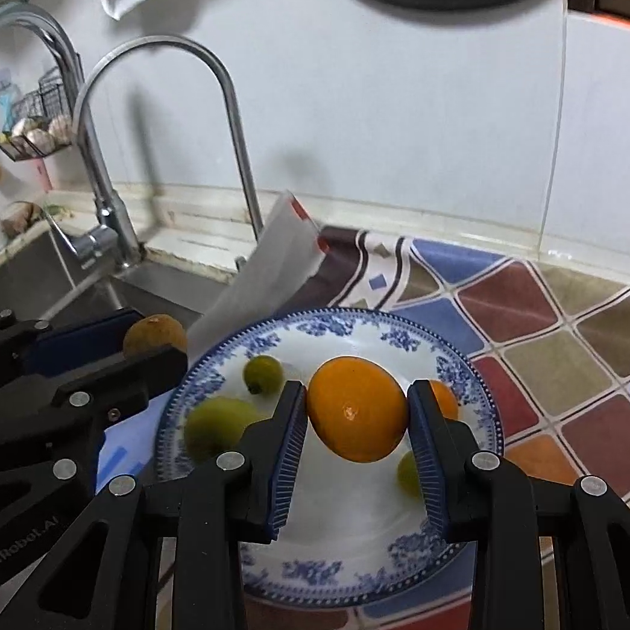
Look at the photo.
is the large orange thinner than 6 centimeters across
Yep.
Which is nearer to us in this shot, the patterned mat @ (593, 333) or the blue-and-white plate?
It's the blue-and-white plate.
Estimate depth: the large orange. Report lengths in cm.
It's roughly 11.1 centimeters from the lens.
If you stretched a string from the large orange @ (356, 410) straight to the blue-and-white plate @ (415, 557), how long would it be? Report lengths in cm.
It comes to 10.8 centimeters.
